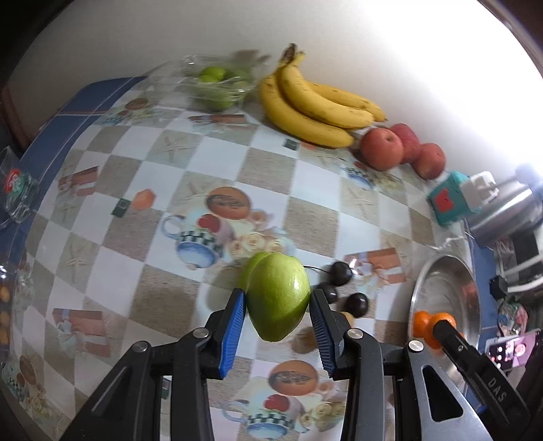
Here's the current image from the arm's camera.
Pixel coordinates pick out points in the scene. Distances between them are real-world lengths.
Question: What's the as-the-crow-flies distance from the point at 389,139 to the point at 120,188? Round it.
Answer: About 39cm.

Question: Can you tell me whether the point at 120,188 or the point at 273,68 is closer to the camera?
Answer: The point at 120,188.

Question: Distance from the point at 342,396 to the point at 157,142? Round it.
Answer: About 40cm.

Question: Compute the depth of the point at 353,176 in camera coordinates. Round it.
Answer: About 28cm.

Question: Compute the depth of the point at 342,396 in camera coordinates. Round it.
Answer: About 17cm.

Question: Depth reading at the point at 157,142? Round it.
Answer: About 24cm.

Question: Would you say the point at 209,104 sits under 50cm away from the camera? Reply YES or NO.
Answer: YES.

